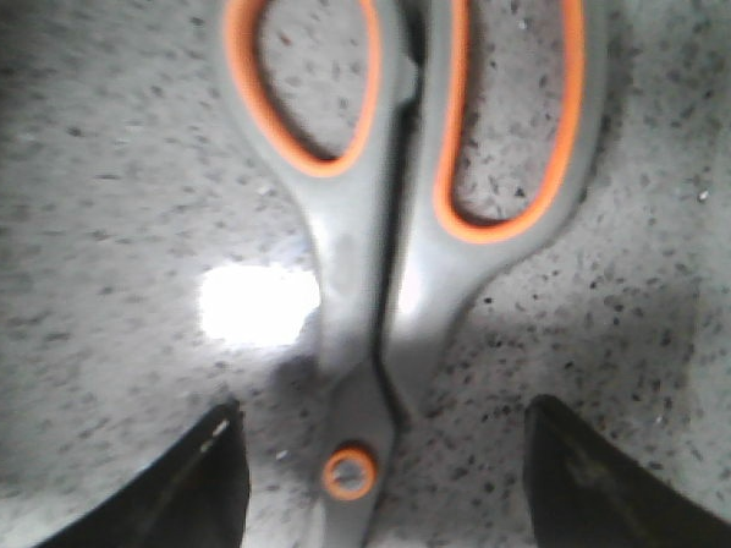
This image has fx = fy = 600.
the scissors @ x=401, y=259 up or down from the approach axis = up
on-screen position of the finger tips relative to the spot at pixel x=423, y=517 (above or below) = above
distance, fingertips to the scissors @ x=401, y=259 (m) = 0.037
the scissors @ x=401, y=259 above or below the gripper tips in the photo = above
